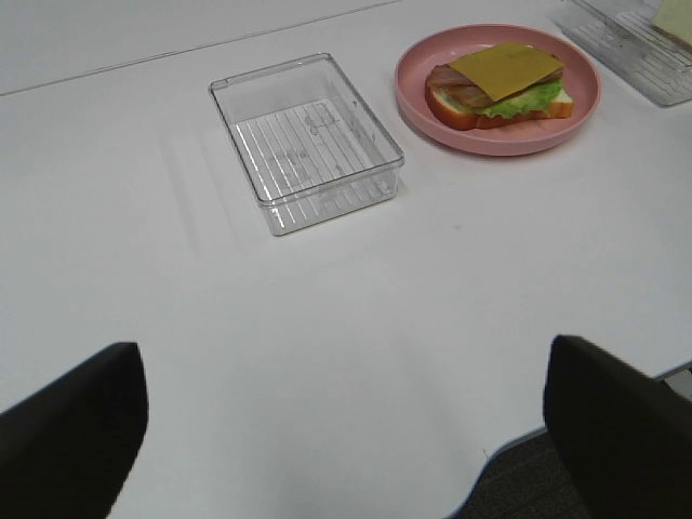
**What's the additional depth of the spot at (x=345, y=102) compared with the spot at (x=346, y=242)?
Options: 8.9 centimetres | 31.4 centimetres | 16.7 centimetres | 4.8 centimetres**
8.9 centimetres

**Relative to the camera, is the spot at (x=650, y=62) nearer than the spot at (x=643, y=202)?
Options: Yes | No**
No

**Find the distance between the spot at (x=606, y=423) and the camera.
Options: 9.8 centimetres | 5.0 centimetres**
9.8 centimetres

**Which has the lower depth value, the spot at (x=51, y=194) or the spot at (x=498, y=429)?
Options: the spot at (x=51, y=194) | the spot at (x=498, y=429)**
the spot at (x=498, y=429)

